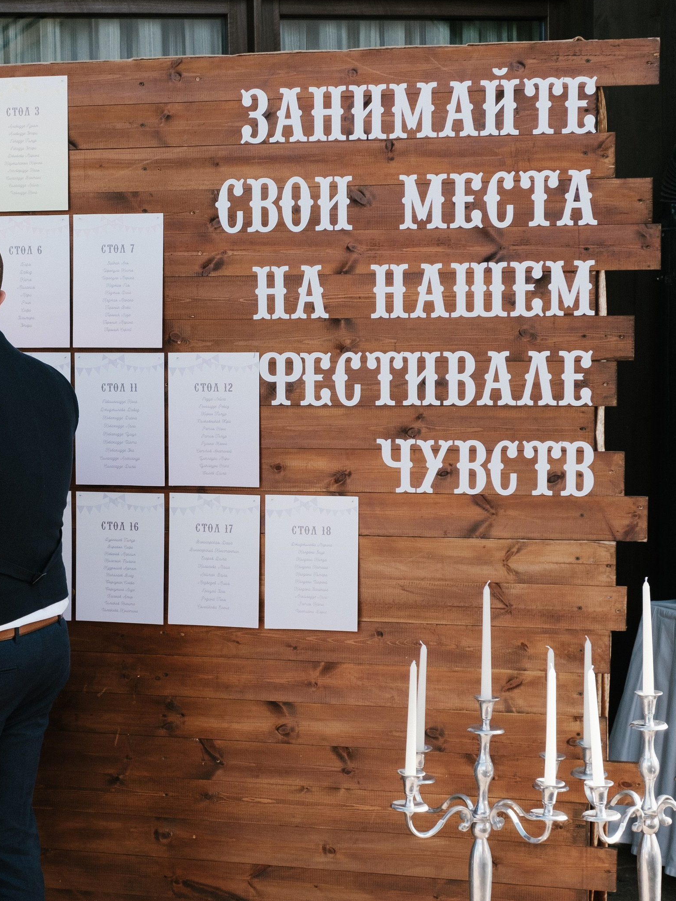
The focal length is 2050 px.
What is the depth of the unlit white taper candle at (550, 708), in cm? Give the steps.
Edge pixels: (553, 651), (550, 786)
Physical size: about 25.9 cm
Size in the image = sqrt((553 - 550)^2 + (786 - 651)^2) = 135 px
Distance from the camera = focal length * physical size / size in the image = 2050 * 25.9 / 135 = 393.3 cm
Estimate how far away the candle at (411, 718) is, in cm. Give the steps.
Edge pixels: (411, 661), (410, 775)
Physical size: about 22.4 cm
Size in the image = sqrt((411 - 410)^2 + (775 - 661)^2) = 114 px
Distance from the camera = focal length * physical size / size in the image = 2050 * 22.4 / 114 = 402.8 cm
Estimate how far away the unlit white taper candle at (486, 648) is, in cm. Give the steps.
Edge pixels: (486, 584), (486, 699)
Physical size: about 23.1 cm
Size in the image = 699 - 584 = 115 px
Distance from the camera = focal length * physical size / size in the image = 2050 * 23.1 / 115 = 411.8 cm
